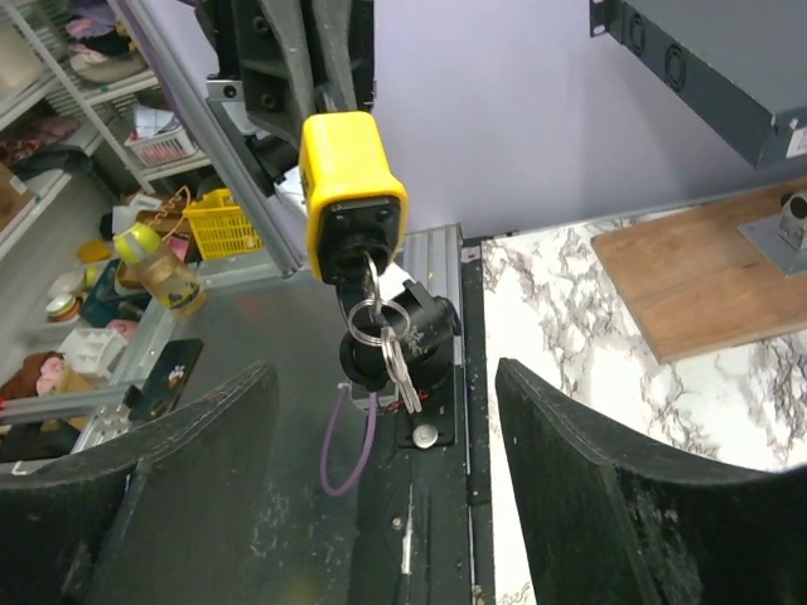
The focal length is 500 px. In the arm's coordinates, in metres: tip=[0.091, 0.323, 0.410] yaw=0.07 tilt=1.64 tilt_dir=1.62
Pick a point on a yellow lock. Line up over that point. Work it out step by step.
Yellow lock: at (357, 202)
Going straight down, the gripper lands: below the picture
Gap right in the picture ≈ 0.004 m
Gap up in the picture ≈ 0.025 m
Picture right, in the arm's axes = (cos(yaw), sin(yaw)) = (cos(0.07), sin(0.07)) = (0.998, 0.070)
Picture up, in the arm's axes = (-sin(yaw), cos(yaw)) = (-0.070, 0.998)
Move = gap right · picture right + gap up · picture up = 0.004 · (0.998, 0.070) + 0.025 · (-0.070, 0.998) = (0.002, 0.025) m
New position = tip + move = (0.091, 0.323) + (0.002, 0.025) = (0.093, 0.348) m
Length of the move = √(0.002² + 0.025²) = 0.025 m
Lined up before the move (within 0.02 m)? 0.025 ≥ 0.02, so no
